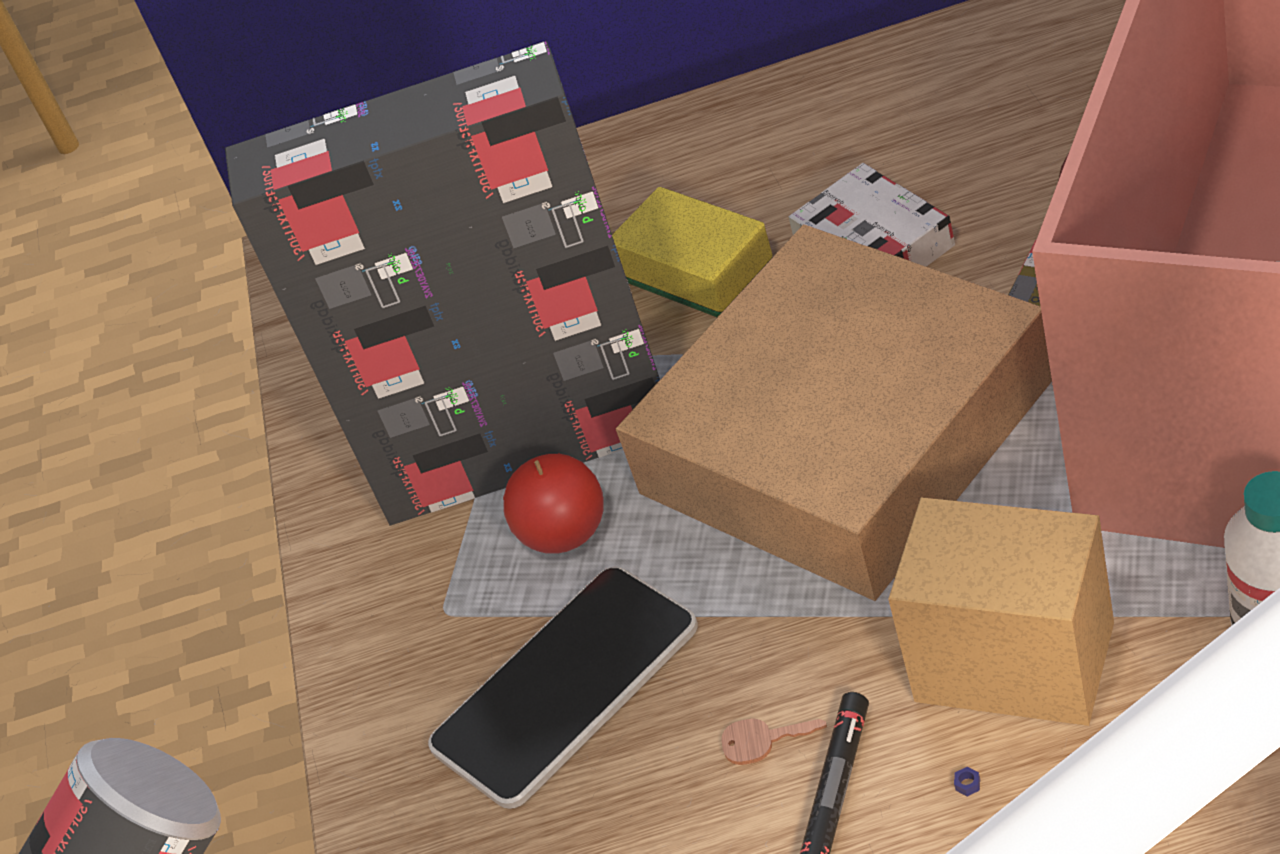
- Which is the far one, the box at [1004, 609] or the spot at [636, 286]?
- The spot at [636, 286]
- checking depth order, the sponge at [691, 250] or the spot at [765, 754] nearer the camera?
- The spot at [765, 754]
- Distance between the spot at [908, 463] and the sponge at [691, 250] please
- Around 0.27 m
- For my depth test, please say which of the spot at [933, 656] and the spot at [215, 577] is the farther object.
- The spot at [215, 577]
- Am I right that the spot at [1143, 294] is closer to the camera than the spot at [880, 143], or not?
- Yes
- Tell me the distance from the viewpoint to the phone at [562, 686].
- Around 1.30 m
